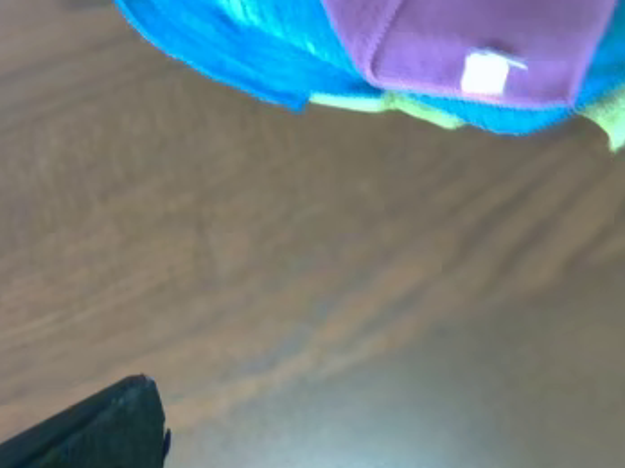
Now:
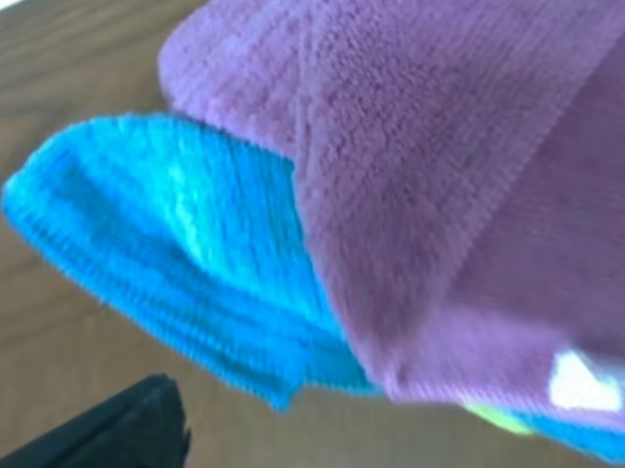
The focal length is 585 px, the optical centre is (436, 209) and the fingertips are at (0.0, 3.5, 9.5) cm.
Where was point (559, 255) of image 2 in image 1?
out of view
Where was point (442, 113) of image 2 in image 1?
out of view
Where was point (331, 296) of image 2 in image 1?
[332, 13]
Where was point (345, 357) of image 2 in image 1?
[337, 78]
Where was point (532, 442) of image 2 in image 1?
[456, 133]
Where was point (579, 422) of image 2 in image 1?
[477, 100]
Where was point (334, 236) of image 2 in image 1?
out of view
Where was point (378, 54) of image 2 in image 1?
out of view
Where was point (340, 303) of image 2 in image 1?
[337, 15]
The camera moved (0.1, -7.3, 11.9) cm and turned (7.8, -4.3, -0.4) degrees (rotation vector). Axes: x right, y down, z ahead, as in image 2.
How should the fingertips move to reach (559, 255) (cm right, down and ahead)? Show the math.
In image 1: out of view, so can't triangulate
Depth by eye ≈ 15.2 cm
Right of the camera = (x - centre x) · depth / focal length = (559 - 436) · 15.2 / 585 = 3.2 cm
Down from the camera = (y - centre y) · depth / focal length = (255 - 209) · 15.2 / 585 = 1.2 cm
From the fingertips = (right, down, depth) - fingertips = (3.2, 1.2, 15.2) - (0.0, 3.5, 9.5) = (3.2, -2.3, 5.7) cm
Would closing now pinch that exact spot? no
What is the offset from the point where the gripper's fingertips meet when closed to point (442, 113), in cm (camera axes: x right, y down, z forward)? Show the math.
In image 1: out of view, so can't triangulate
Depth by eye ≈ 16.6 cm
Right of the camera = (x - centre x) · depth / focal length = (442 - 436) · 16.6 / 585 = 0.2 cm
Down from the camera = (y - centre y) · depth / focal length = (113 - 209) · 16.6 / 585 = -2.7 cm
From the fingertips = (right, down, depth) - fingertips = (0.2, -2.7, 16.6) - (0.0, 3.5, 9.5) = (0.2, -6.2, 7.1) cm
Would closing now pinch that exact spot? no
